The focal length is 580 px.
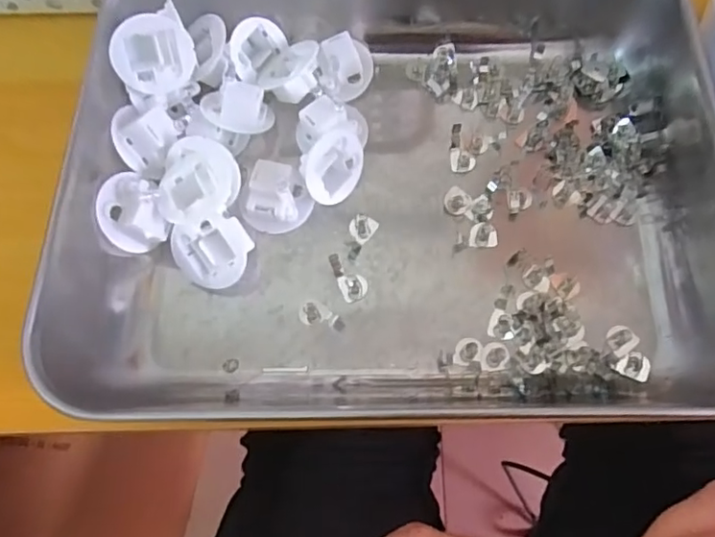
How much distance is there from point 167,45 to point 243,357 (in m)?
0.135

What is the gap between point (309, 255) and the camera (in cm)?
25.3

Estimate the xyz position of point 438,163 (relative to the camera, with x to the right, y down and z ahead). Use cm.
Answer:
(3.7, -4.8, 26.4)

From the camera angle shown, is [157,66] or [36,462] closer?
[157,66]

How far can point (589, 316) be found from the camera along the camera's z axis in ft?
0.777

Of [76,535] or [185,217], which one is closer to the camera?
[185,217]

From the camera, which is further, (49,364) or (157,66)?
(157,66)

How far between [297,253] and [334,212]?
0.024 metres

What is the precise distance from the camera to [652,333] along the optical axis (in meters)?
0.229

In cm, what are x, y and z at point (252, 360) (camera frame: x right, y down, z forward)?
(-4.2, 3.7, 24.2)

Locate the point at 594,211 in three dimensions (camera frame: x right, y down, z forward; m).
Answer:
(0.107, -0.026, 0.253)

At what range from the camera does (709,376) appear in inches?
8.03

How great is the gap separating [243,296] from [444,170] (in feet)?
0.345

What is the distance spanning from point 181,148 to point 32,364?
10.0cm

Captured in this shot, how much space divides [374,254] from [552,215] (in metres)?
0.082

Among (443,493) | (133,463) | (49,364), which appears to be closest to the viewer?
(49,364)

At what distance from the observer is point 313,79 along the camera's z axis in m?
0.271

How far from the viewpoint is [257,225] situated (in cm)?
25.7

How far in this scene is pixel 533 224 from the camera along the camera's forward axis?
0.838ft

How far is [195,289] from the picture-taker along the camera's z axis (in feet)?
0.828

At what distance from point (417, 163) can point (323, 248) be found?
59 mm

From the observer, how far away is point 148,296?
249mm

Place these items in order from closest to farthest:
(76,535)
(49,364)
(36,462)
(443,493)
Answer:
(49,364)
(36,462)
(76,535)
(443,493)
